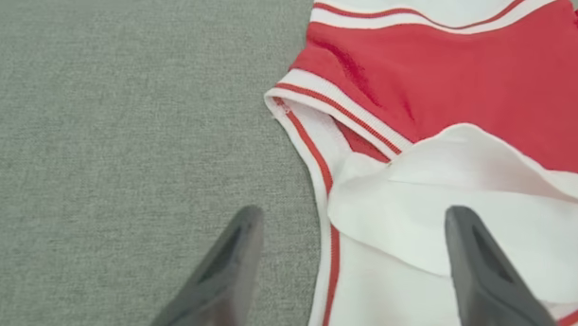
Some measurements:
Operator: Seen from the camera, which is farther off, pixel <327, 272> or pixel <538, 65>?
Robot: pixel <538, 65>
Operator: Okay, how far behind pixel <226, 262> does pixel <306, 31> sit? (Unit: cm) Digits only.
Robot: 14.7
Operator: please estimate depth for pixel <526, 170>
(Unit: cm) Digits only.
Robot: 14.3
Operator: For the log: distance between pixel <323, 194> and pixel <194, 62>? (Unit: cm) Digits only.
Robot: 10.1
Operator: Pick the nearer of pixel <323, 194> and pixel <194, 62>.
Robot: pixel <323, 194>
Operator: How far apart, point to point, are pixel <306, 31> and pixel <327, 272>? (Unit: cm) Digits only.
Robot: 13.3
